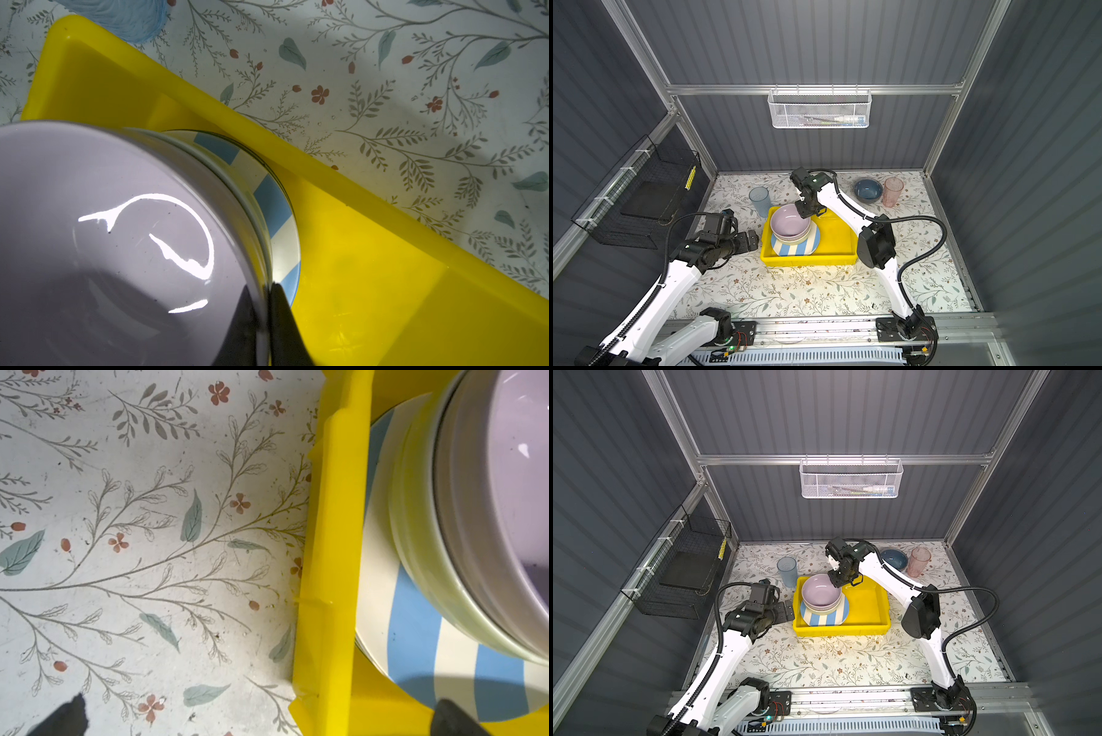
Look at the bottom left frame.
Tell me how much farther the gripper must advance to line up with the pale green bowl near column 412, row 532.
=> 8.5 centimeters
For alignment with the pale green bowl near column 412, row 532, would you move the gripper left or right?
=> right
